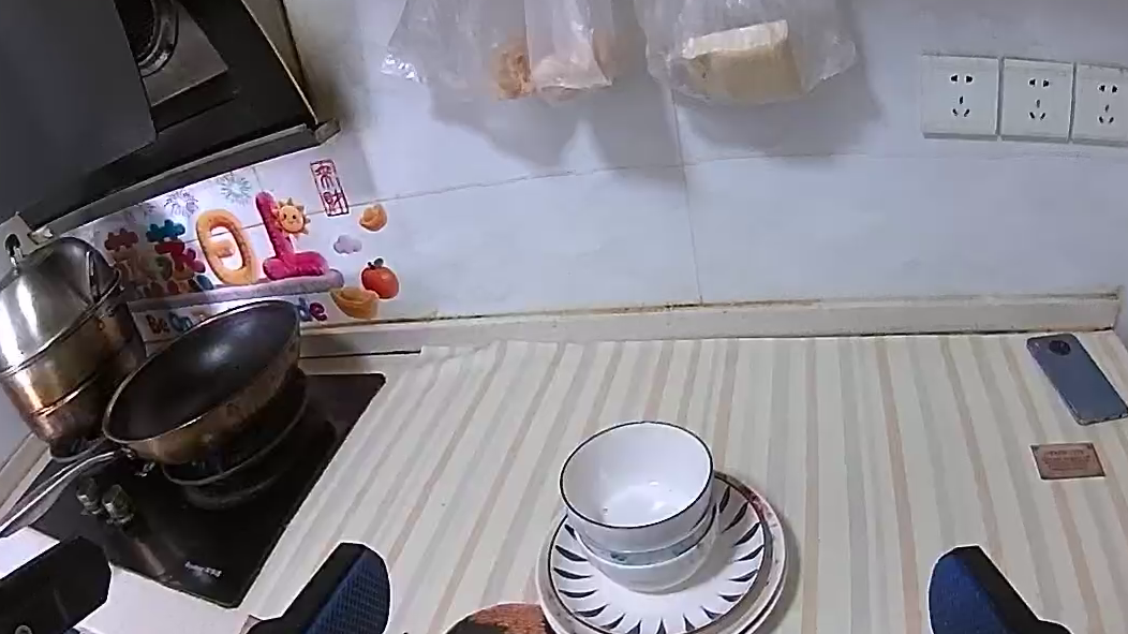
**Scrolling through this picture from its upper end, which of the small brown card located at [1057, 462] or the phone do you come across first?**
The phone

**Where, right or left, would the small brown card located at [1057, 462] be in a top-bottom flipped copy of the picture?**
Right

